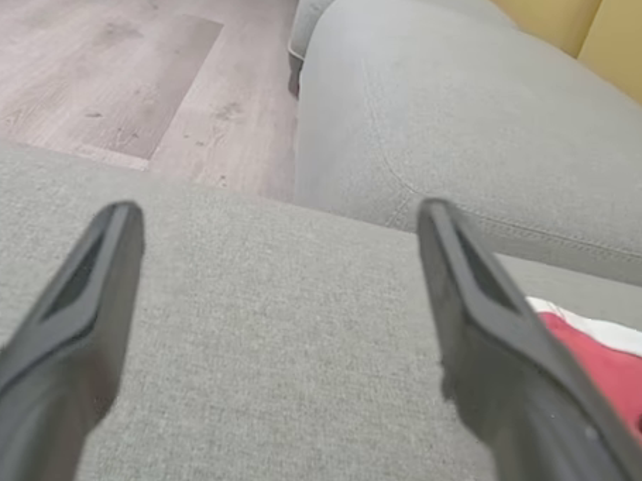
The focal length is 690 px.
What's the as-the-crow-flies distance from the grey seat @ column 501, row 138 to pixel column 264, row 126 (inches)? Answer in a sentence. The direct distance between the grey seat @ column 501, row 138 and pixel column 264, row 126 works out to 35.8 inches.
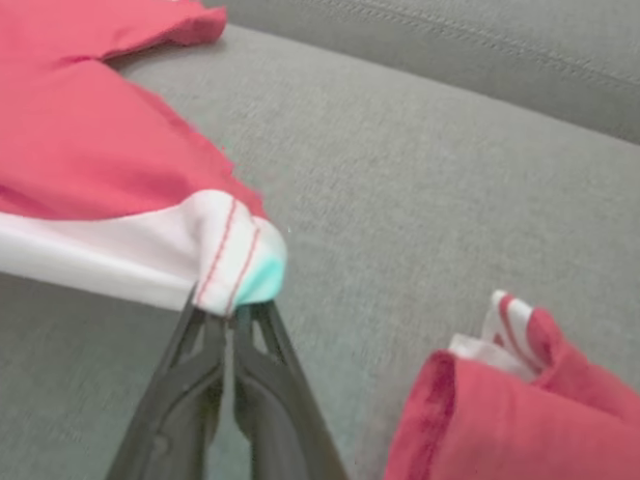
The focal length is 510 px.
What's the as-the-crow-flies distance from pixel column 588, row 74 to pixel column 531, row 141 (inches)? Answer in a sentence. The direct distance between pixel column 588, row 74 and pixel column 531, row 141 works out to 6.5 inches.
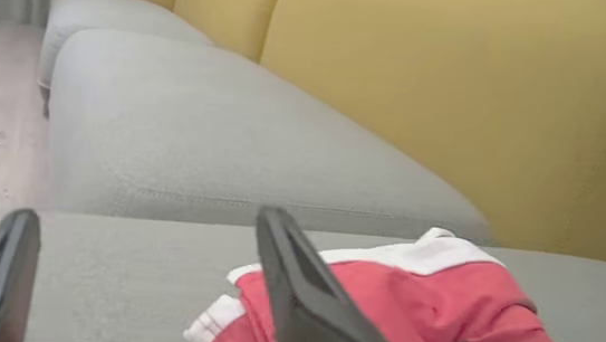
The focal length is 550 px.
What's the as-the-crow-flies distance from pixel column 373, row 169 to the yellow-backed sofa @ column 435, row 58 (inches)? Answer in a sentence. The direct distance between pixel column 373, row 169 and the yellow-backed sofa @ column 435, row 58 works out to 13.1 inches.
